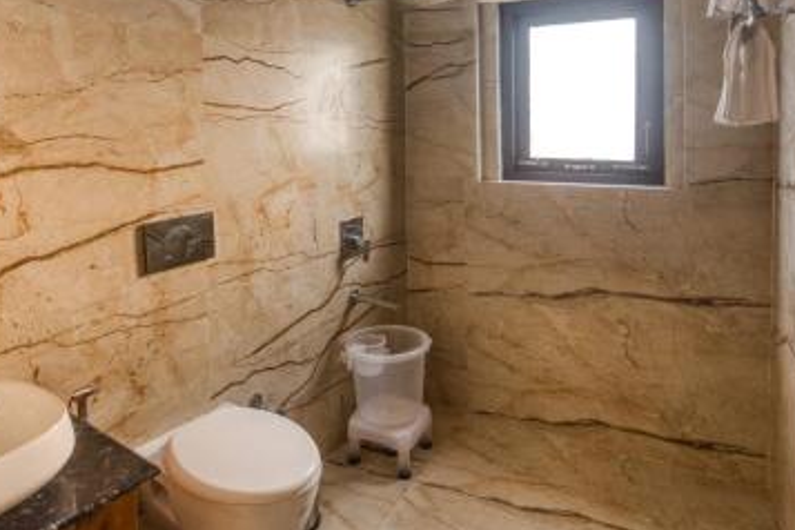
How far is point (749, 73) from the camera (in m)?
1.662
